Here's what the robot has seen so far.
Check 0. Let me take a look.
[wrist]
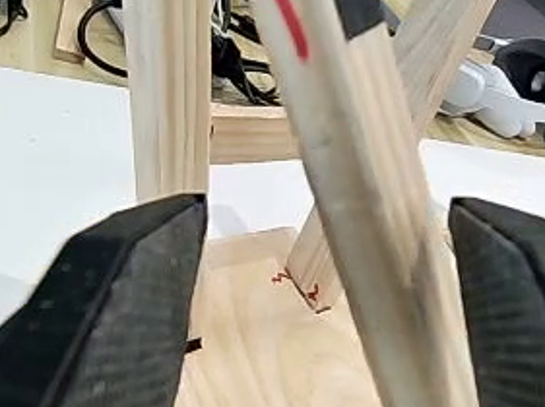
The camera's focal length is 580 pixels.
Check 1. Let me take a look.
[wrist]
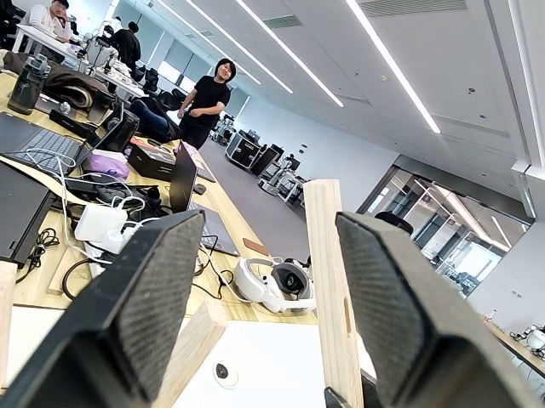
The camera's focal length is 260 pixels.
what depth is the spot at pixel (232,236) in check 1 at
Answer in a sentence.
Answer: The depth of the spot at pixel (232,236) in check 1 is 110.7 cm.
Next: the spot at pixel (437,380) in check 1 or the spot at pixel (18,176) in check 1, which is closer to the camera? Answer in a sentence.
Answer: Comparing the spot at pixel (437,380) in check 1 and the spot at pixel (18,176) in check 1, the smaller distance from the camera belongs to the spot at pixel (437,380) in check 1.
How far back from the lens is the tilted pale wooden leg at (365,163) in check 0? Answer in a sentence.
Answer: The tilted pale wooden leg at (365,163) in check 0 lies at roughly 8.7 cm from the camera.
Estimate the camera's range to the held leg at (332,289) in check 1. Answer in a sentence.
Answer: The held leg at (332,289) in check 1 lies at roughly 18.3 cm from the camera.
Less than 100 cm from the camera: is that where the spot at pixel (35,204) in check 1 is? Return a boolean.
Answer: true
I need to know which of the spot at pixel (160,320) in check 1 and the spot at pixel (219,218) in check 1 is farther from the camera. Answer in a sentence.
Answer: Of the spot at pixel (160,320) in check 1 and the spot at pixel (219,218) in check 1, the more distant from the viewpoint is the spot at pixel (219,218) in check 1.
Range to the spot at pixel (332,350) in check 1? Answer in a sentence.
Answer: Seen from the camera, the spot at pixel (332,350) in check 1 lies at a depth of 18.8 cm.
